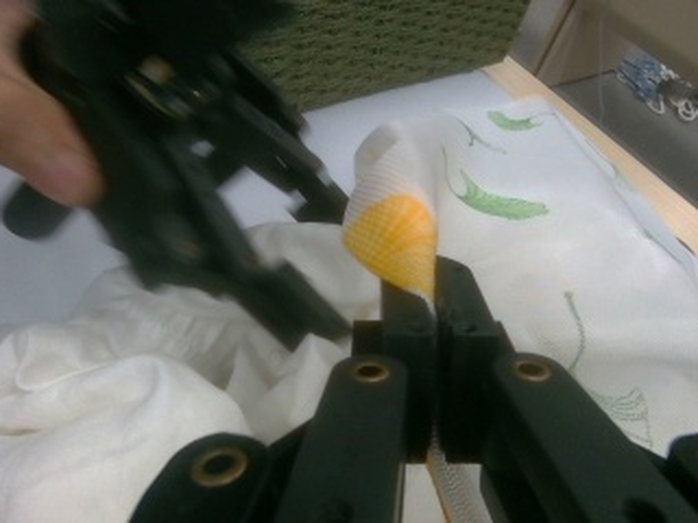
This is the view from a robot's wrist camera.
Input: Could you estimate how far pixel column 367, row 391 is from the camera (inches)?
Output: 2.6in
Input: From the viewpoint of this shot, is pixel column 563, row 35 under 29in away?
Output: no
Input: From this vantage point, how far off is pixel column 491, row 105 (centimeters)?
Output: 44.0cm
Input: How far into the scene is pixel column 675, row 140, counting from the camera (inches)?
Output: 73.4in
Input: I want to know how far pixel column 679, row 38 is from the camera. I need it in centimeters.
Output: 136.8cm
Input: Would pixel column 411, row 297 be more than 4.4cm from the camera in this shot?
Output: yes
